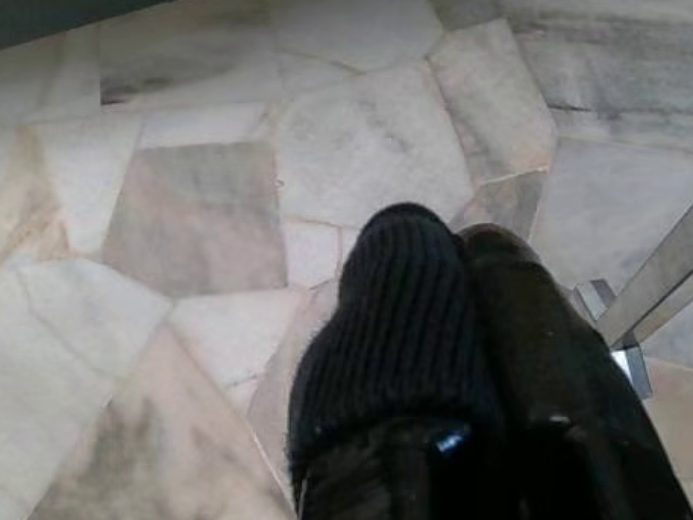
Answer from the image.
What distance is the spot at (220, 373) from the camera at? Roughly is fine. Write numbers in words.
Eighty-one centimetres.
What distance is the spot at (572, 103) from the camera at? Roughly is fine. Write numbers in words.
Eighty-eight centimetres.
What distance is the spot at (667, 56) from the camera at? Roughly is fine. Write numbers in words.
Eighty-eight centimetres.
What distance is the spot at (677, 150) from the camera at? Roughly is fine. Write numbers in words.
Eighty-one centimetres.
What distance is the spot at (284, 96) from the camera at? Roughly is fine. Write numbers in words.
Ninety-nine centimetres.
What distance is the spot at (399, 117) from the camera at? Roughly is fine. Write numbers in words.
Ninety-three centimetres.
how about the spot at (117, 128), is it farther than 200 centimetres from the camera
(Y/N)
N.
Tell me how far it is between the spot at (220, 373) and the spot at (667, 56). Roughly is fine. Write numbers in words.
Seventy-six centimetres.
